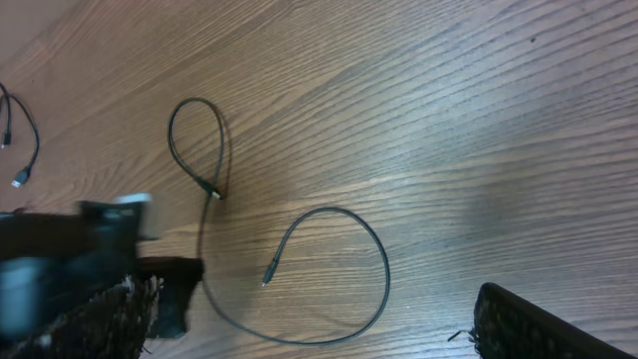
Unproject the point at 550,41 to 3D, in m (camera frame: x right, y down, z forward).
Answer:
(0.193, -0.115, 0.271)

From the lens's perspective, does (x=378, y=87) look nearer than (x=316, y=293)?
Yes

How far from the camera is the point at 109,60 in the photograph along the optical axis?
488 mm

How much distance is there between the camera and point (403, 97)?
0.32 m

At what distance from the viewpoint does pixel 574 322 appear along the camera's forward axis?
0.29 metres

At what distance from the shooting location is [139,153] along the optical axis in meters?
0.49

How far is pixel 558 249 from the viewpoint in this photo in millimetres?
287

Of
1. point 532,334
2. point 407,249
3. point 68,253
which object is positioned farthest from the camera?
point 407,249

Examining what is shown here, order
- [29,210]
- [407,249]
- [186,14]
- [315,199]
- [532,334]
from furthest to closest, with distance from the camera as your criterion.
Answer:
[29,210] → [186,14] → [315,199] → [407,249] → [532,334]

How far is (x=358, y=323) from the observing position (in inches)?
14.76

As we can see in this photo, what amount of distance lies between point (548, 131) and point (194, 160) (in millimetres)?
401

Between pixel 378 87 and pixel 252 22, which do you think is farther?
pixel 252 22

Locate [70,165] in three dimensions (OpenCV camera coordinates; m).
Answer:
(-0.429, -0.024, 0.559)

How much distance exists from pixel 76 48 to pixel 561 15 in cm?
64.1

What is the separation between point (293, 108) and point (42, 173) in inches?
20.96

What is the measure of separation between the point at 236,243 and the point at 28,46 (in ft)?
1.73

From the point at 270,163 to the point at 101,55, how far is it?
33.7 cm

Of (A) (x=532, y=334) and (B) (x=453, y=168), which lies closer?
(A) (x=532, y=334)

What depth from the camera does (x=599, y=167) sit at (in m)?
0.27

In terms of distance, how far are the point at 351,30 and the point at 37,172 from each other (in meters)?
0.63

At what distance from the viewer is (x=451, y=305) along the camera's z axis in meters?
0.33

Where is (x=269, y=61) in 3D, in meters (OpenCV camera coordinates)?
(-0.058, -0.138, 0.380)

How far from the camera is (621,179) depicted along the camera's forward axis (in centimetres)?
26.4
